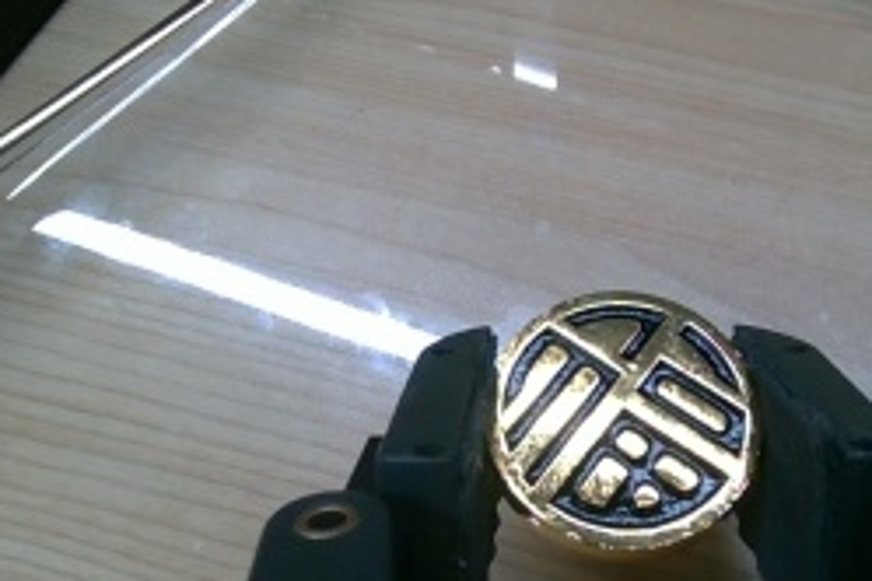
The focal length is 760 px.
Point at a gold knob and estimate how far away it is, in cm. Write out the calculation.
Pixel: (625, 421)
Endpoints: (495, 423), (754, 423)
Apparent span = 754 − 495 = 259 px
Real span ≈ 2.9 cm
Distance = focal length × real span / apparent span = 760 × 2.9 / 259 = 8.5 cm
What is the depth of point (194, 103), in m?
0.16
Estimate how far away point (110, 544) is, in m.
0.12
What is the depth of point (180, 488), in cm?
12.7
